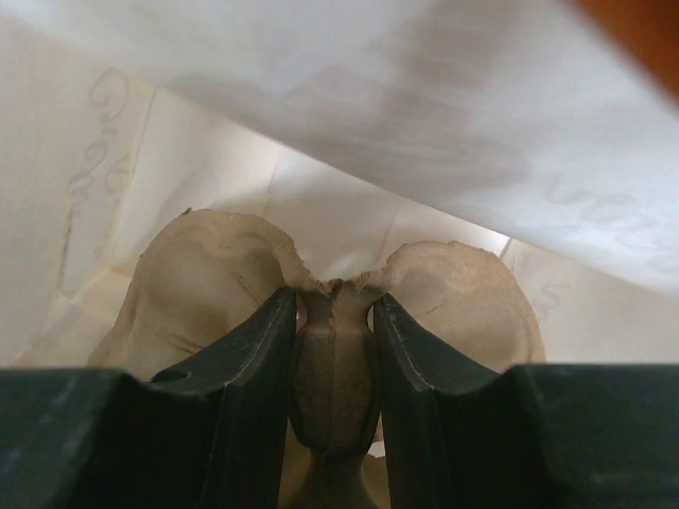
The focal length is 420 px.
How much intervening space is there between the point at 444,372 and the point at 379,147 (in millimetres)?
116

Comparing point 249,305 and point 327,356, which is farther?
point 249,305

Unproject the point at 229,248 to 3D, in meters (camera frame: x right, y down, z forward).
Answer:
(-0.038, -0.002, 0.140)

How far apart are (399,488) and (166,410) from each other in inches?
2.72

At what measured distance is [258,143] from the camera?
17.3 centimetres

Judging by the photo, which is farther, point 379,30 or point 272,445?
point 379,30

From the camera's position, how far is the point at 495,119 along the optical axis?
16.3 centimetres

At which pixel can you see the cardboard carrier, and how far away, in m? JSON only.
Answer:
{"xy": [334, 371], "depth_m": 0.115}

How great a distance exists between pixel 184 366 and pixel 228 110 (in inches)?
4.58

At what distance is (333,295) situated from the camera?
0.13m

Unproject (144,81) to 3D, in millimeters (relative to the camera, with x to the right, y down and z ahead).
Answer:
(-77, -68, 162)

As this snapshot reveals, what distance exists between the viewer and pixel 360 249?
0.631ft

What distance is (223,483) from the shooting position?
0.218 feet

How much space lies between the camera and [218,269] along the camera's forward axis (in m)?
0.14

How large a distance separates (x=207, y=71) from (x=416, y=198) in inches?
3.92

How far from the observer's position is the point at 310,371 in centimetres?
11.6

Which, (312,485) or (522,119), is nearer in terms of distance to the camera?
(312,485)

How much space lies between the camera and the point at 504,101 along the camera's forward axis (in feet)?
0.52
